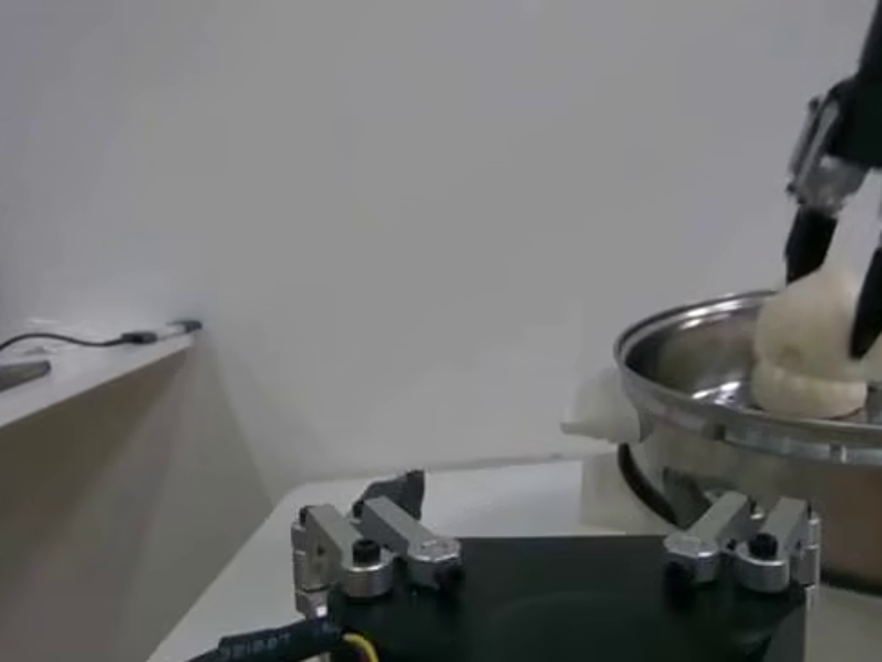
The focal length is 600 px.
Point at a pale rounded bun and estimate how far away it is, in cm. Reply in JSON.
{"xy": [806, 315], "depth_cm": 30.1}
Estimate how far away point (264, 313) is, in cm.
70.3
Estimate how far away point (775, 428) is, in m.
0.240
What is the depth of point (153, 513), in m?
0.771
